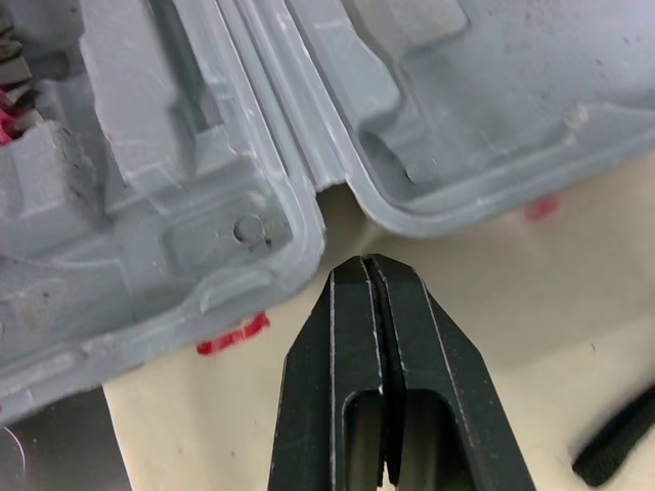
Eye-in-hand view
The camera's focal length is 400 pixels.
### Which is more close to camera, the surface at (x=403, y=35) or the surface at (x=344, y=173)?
surface at (x=344, y=173)

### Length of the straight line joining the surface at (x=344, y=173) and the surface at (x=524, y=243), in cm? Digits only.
5.4

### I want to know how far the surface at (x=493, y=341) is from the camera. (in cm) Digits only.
10.2

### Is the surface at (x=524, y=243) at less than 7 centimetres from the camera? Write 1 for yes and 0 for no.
0

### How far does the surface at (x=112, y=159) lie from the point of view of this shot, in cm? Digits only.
10.9

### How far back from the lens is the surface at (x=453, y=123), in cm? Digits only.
10.6

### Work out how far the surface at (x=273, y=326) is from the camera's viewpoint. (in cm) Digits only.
10.6

